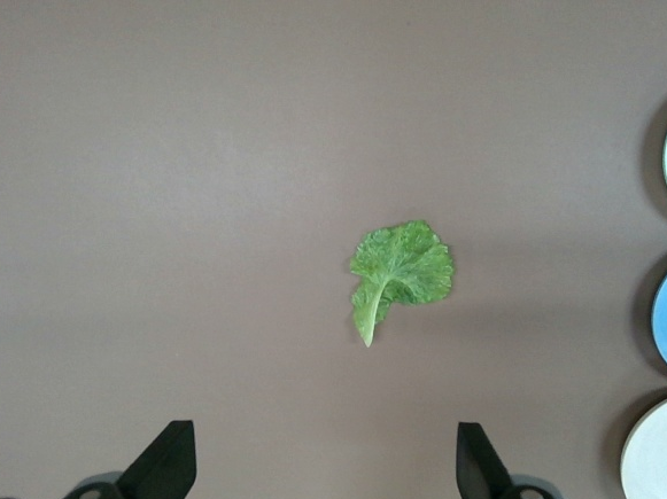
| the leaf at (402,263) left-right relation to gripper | right |
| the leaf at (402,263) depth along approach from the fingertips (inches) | 16.5 |
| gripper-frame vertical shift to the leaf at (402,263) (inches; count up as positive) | 1.9 |
